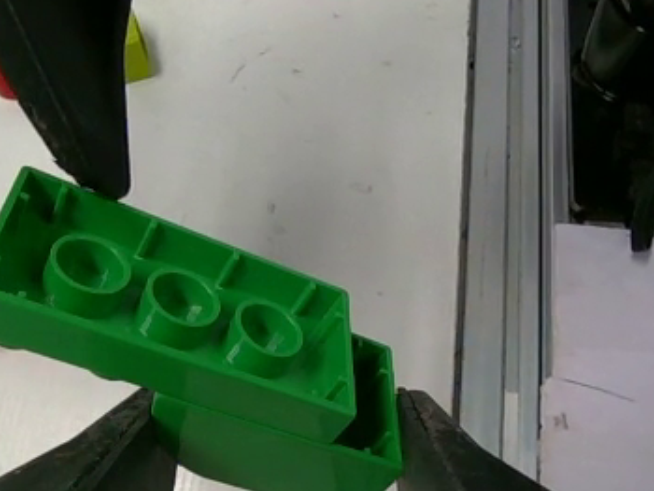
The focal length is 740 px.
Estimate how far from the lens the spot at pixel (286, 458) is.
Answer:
12.9 centimetres.
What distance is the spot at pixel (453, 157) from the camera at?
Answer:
43.7 centimetres.
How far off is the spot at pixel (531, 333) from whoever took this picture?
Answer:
38.5 centimetres.
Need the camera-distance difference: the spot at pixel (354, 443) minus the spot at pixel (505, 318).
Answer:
-25.3 centimetres.
